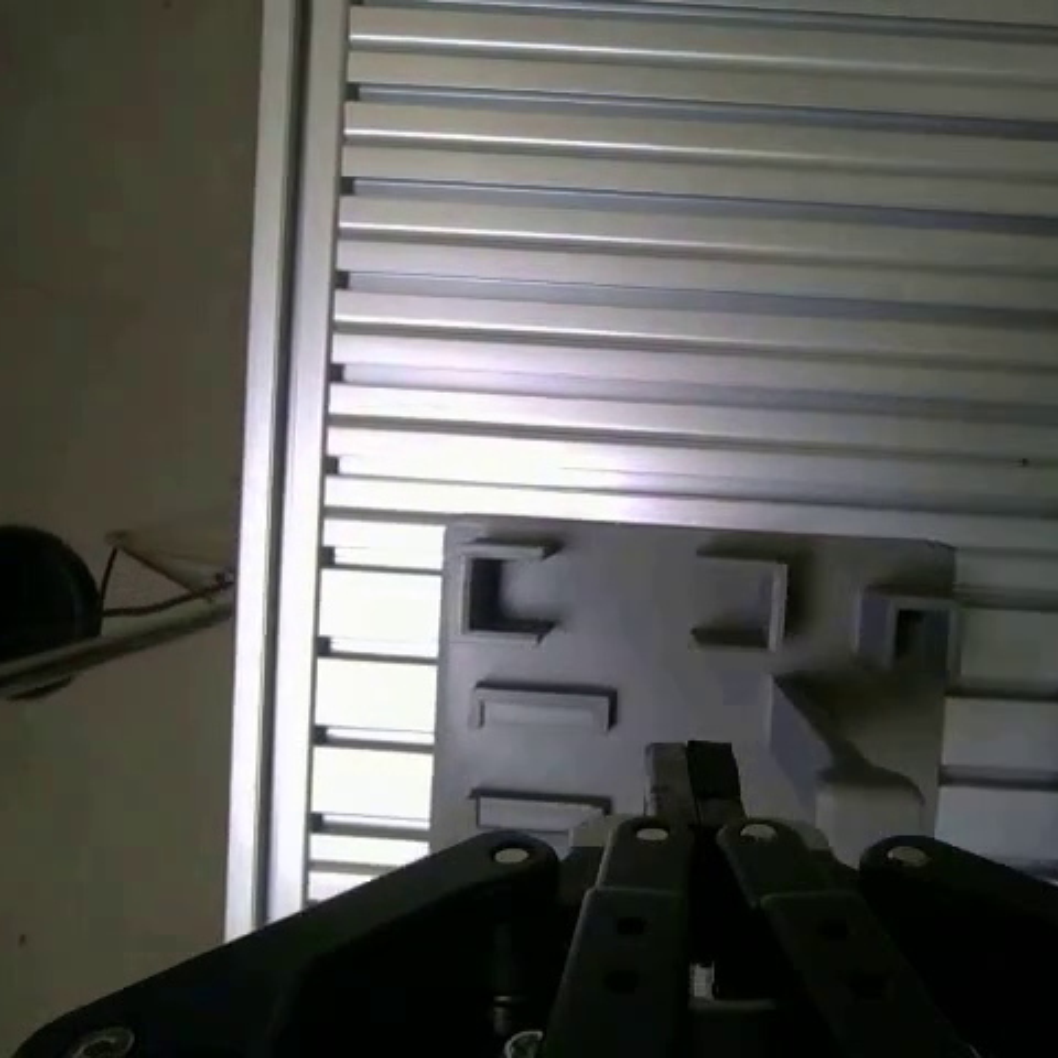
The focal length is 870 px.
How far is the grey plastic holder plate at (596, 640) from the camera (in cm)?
37.1
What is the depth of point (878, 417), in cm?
36.9
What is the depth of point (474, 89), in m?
0.36
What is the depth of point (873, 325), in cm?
36.6
